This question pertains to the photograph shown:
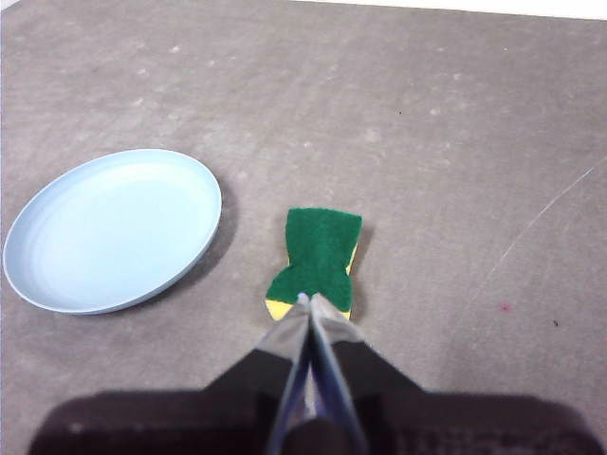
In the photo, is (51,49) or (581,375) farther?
(51,49)

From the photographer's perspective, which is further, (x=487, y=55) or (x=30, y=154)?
(x=487, y=55)

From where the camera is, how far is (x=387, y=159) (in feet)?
1.543

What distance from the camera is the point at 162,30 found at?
71.9cm

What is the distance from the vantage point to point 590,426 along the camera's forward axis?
0.930ft

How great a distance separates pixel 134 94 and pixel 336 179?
1.091ft

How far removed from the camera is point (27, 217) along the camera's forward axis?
1.372 ft

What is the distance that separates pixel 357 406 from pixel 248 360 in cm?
2.8

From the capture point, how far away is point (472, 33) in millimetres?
636

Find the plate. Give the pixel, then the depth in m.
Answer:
(112, 228), 0.424 m

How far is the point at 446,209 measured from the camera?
0.415 metres

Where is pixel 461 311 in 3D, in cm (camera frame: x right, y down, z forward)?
(12.1, 6.9, 34.5)

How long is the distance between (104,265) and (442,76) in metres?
0.466

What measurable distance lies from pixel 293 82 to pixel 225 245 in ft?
0.934

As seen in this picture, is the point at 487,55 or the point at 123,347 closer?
the point at 123,347

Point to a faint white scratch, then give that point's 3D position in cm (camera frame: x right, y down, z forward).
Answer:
[538,215], at (21.2, -1.0, 40.1)

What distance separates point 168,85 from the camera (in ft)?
1.981

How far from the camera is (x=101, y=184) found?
18.15 inches

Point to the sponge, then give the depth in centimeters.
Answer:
(318, 250), 35.2 centimeters

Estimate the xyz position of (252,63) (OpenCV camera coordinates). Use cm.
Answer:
(-8.5, -23.8, 62.7)
